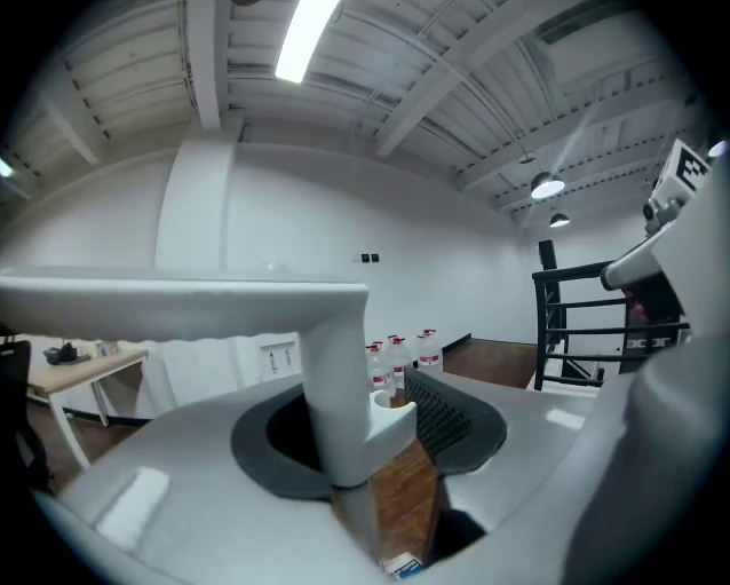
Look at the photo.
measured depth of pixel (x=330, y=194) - 1.63 m
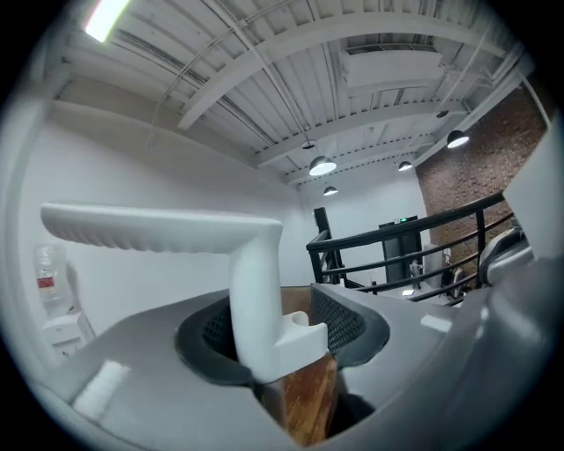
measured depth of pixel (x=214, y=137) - 1.87 m
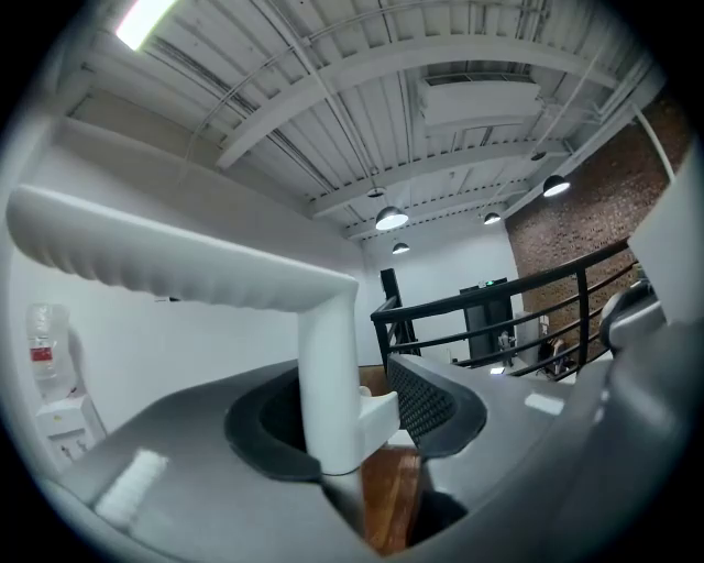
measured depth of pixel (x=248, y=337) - 1.45 m
